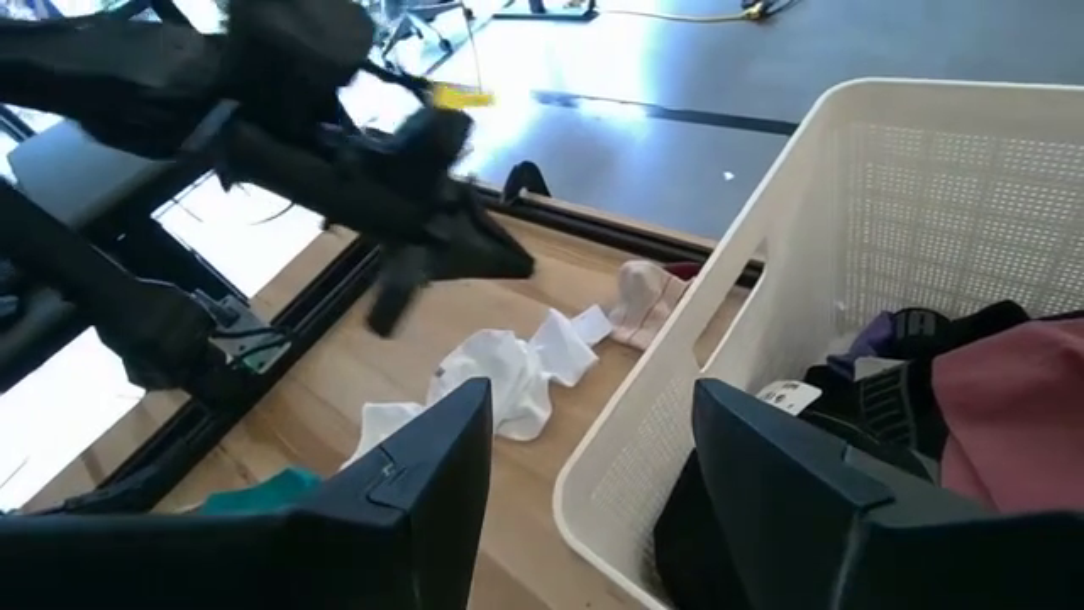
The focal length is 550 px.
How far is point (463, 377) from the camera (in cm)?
49.6
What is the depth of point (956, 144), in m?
0.297
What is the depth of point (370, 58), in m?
0.306
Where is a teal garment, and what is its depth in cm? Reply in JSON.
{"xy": [268, 493], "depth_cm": 53.6}
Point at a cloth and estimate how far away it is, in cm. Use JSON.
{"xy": [649, 287], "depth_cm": 52.9}
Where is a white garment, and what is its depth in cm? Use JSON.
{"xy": [520, 363], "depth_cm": 49.3}
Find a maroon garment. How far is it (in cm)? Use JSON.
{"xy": [1010, 378], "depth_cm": 24.6}
